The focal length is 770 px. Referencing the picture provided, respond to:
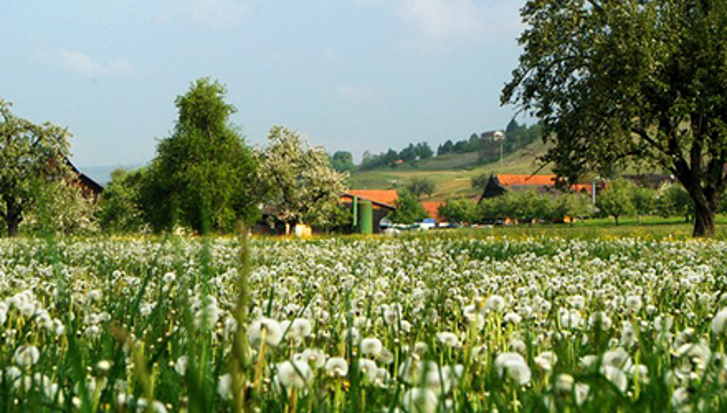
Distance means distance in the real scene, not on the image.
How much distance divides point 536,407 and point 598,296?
3881 mm

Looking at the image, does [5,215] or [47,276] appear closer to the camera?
[47,276]

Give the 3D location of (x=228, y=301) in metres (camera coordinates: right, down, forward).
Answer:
(-0.97, 0.68, 5.57)

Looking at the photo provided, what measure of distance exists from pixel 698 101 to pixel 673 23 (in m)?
2.95

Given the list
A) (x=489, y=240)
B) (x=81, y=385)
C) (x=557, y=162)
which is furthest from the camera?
(x=557, y=162)

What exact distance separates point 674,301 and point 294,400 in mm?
4305

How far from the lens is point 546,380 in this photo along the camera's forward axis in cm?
287

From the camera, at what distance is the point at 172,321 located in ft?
17.3

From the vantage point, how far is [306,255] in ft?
39.9

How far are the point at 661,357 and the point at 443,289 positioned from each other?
12.9 feet

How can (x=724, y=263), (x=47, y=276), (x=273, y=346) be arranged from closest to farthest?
(x=273, y=346) < (x=47, y=276) < (x=724, y=263)

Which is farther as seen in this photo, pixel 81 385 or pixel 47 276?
pixel 47 276

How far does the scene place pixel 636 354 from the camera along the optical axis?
3247 millimetres

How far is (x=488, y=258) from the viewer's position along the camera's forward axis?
1131 cm

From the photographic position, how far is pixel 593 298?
623 cm

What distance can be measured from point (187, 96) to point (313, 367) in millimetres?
62036

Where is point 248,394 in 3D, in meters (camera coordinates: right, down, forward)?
(-0.38, 0.62, 2.57)

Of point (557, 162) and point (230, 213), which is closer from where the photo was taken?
point (557, 162)

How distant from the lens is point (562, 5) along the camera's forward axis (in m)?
28.2

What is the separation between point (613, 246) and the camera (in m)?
13.1

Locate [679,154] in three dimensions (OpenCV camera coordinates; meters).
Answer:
(11.62, -1.91, 28.01)

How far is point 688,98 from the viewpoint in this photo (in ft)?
88.0

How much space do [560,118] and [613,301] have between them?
24.6 meters
